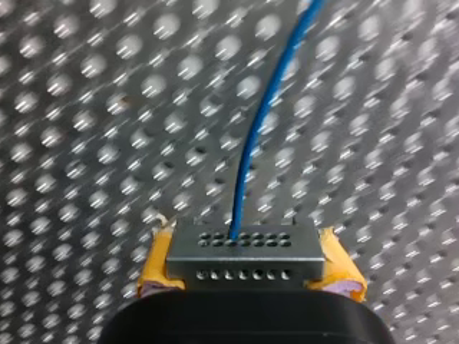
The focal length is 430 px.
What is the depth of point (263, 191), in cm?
22.6
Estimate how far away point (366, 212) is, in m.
0.23
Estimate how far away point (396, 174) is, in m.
0.22
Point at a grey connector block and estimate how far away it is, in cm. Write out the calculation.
Pixel: (271, 260)
Edges: (168, 254), (322, 254)
Size in pixels = 322 - 168 = 154 px
True size ~ 4.0 cm
Distance = focal length * true size / size in pixels = 430 * 4.0 / 154 = 11.2 cm
